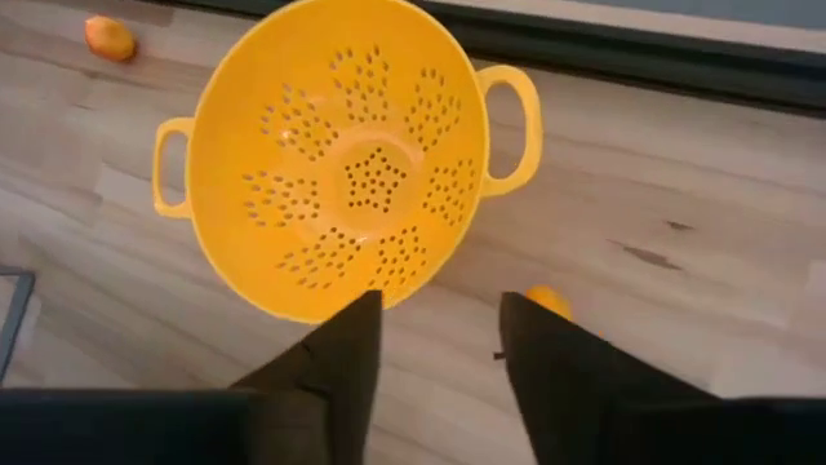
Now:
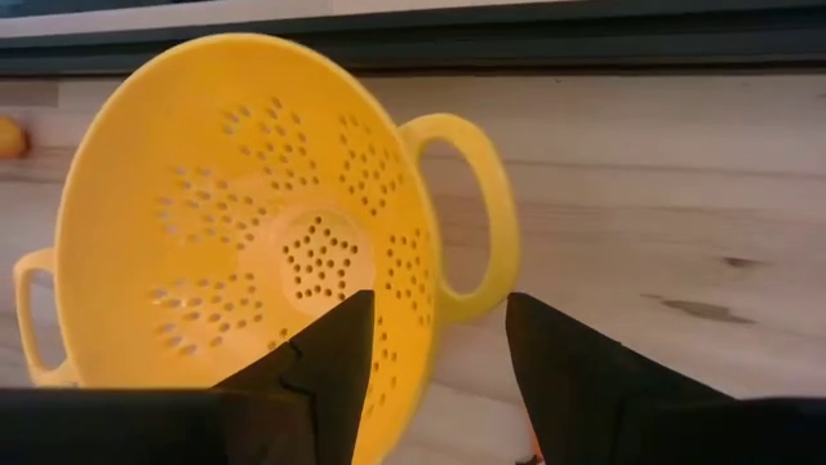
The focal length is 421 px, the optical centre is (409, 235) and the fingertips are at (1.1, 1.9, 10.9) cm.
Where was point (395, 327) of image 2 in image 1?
[428, 232]
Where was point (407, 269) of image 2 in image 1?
[444, 191]
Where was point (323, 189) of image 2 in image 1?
[388, 126]
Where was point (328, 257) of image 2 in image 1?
[381, 178]
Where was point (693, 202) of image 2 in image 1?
[654, 179]
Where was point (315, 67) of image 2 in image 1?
[422, 25]
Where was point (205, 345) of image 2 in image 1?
[272, 224]
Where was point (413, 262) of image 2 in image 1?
[450, 186]
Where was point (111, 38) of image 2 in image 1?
out of view
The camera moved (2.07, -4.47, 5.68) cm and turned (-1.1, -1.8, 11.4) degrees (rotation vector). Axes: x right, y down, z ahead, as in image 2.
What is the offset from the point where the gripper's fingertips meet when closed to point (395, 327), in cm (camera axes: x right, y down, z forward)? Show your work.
Match in image 1: (428, 232)
Lens distortion: small
With the camera's turn undone = (428, 232) rotated by (1.1, 1.8, -11.4) degrees = (439, 219)
Parallax in y = 219 − 327 = -108 px
Pixels from centre = 219 − 235 = -16 px
Depth = (focal length × move down − pixels from centre × move ahead) ÷ parallax = (421 × (-4.47) − (-16) × 5.68) ÷ (-108) = (-1881.87 − (-90.88)) ÷ (-108) = -1790.99 ÷ (-108) = 16.6 cm
Right of the camera = (x − centre x) × depth ÷ focal length = (395 − 409) × 16.6 ÷ 421 = -0.6 cm
Down from the camera = (y − centre y) × depth ÷ focal length = (327 − 235) × 16.6 ÷ 421 = 3.6 cm
Offset = (right, down, depth) − fingertips = (-0.6, 3.6, 16.6) − (1.1, 1.9, 10.9) = (-1.7, 1.7, 5.7) cm
Between the fingers? no
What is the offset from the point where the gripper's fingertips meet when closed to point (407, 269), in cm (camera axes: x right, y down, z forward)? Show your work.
Match in image 1: (444, 191)
Lens distortion: small
With the camera's turn undone = (444, 191) rotated by (1.1, 1.8, -11.4) degrees = (447, 175)
Parallax in y = 175 − 269 = -94 px
Pixels from centre = 175 − 235 = -60 px
Depth = (focal length × move down − pixels from centre × move ahead) ÷ parallax = (421 × (-4.47) − (-60) × 5.68) ÷ (-94) = (-1881.87 − (-340.8)) ÷ (-94) = -1541.07 ÷ (-94) = 16.4 cm
Right of the camera = (x − centre x) × depth ÷ focal length = (407 − 409) × 16.4 ÷ 421 = -0.1 cm
Down from the camera = (y − centre y) × depth ÷ focal length = (269 − 235) × 16.4 ÷ 421 = 1.3 cm
Offset = (right, down, depth) − fingertips = (-0.1, 1.3, 16.4) − (1.1, 1.9, 10.9) = (-1.2, -0.6, 5.5) cm
Between the fingers? no
